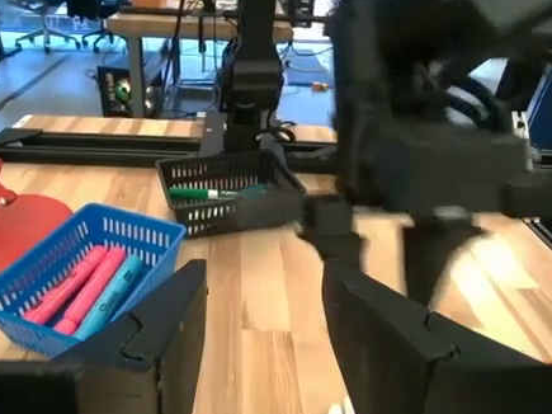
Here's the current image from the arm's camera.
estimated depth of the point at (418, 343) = 6.7 centimeters
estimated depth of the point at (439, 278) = 25.5 centimeters
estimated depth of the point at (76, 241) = 38.0 centimeters
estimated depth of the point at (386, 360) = 7.5 centimeters
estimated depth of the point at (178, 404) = 7.1 centimeters
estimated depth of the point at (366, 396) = 8.3 centimeters
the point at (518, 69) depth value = 56.6 centimeters
